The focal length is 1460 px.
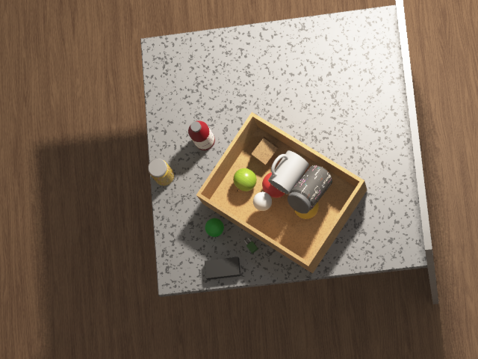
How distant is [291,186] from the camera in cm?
428.7

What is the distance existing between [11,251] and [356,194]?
1489 millimetres

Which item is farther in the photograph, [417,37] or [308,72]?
[417,37]

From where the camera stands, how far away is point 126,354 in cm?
504.8

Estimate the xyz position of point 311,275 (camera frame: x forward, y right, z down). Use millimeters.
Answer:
(4347, 216, 285)

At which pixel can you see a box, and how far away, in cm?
(264, 150), 439.9 cm

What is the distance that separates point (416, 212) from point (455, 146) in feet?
2.51

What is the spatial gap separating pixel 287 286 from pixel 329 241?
742 mm

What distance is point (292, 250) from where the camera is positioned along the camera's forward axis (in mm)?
4371

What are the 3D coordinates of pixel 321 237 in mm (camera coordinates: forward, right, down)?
(4367, 246, 173)

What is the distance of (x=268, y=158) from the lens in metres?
4.40

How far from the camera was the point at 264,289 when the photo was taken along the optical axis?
503.0 cm

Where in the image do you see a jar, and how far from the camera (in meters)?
[160,172], 4.376 meters

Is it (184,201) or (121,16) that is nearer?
(184,201)

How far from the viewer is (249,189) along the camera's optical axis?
14.422ft

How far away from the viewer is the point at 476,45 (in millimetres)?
5123

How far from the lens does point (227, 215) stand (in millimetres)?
4309

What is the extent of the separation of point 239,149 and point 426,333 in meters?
1.00

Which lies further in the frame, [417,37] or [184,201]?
[417,37]
